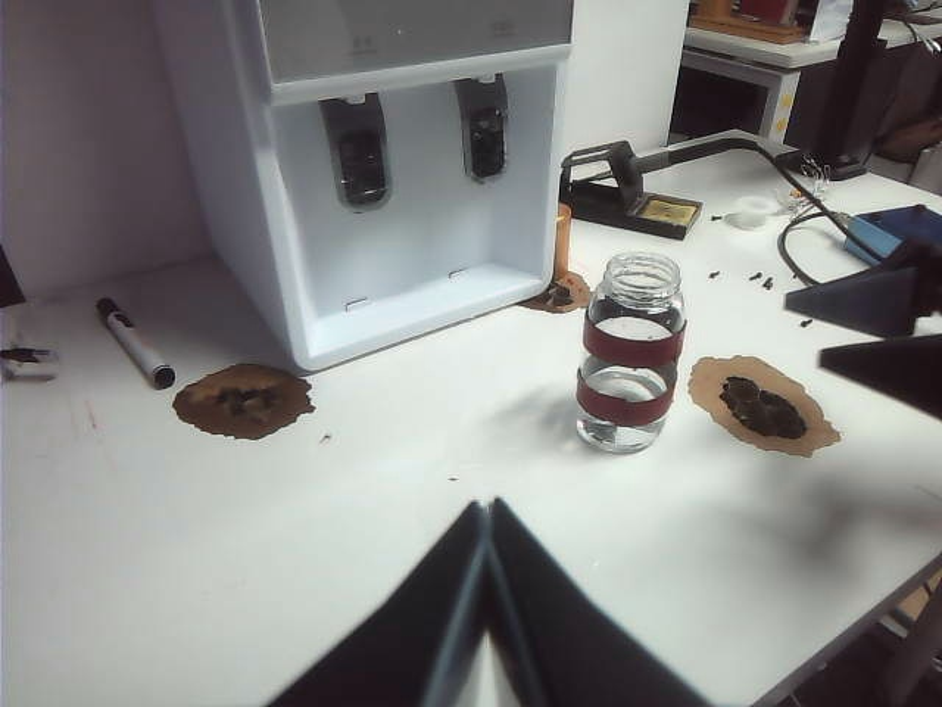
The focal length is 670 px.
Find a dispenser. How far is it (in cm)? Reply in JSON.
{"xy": [374, 139], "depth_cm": 46.3}
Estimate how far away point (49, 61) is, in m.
0.558
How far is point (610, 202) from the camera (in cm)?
77.3
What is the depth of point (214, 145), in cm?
53.0
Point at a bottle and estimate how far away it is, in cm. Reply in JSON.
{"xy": [636, 320], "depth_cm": 40.3}
